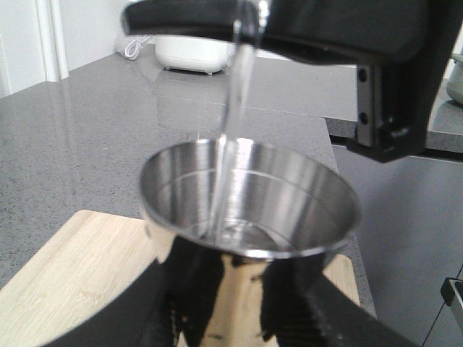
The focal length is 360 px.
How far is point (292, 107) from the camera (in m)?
0.813
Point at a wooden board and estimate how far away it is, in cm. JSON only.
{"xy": [85, 265], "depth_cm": 30.4}
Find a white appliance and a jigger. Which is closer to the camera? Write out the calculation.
White appliance: pixel (206, 56), depth ≈ 95.0 cm
Jigger: pixel (236, 285), depth ≈ 6.9 cm
Compare the depths: 6.9 < 95.0
Closer to the camera: jigger
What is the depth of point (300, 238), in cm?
11.1
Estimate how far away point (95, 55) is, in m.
1.014
